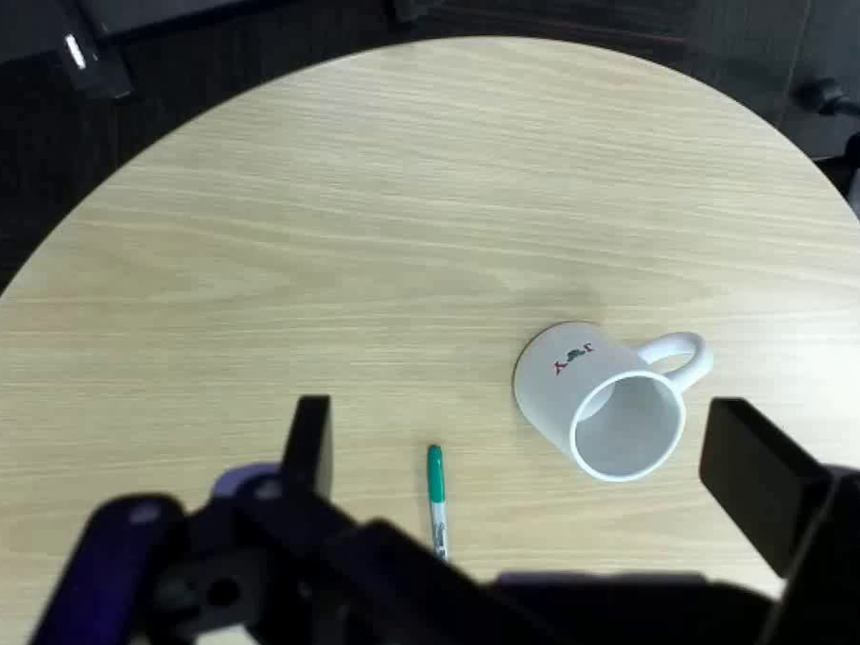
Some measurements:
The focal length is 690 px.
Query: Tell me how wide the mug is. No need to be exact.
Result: Approx. 12cm.
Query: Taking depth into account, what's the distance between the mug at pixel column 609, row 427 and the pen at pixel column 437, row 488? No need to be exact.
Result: Approx. 15cm.
